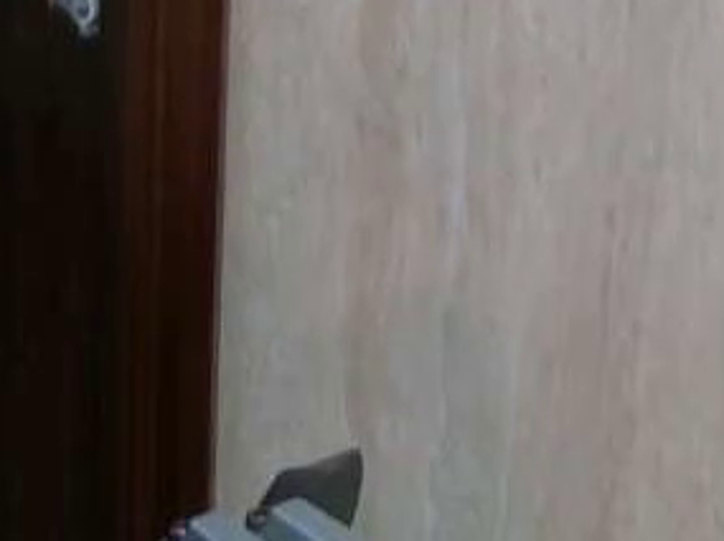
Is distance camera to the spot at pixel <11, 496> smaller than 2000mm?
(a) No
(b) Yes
b

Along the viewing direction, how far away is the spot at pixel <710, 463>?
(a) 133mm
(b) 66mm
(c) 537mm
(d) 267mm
c

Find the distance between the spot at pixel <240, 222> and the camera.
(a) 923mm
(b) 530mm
b

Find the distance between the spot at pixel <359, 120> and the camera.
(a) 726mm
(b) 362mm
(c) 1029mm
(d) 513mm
d

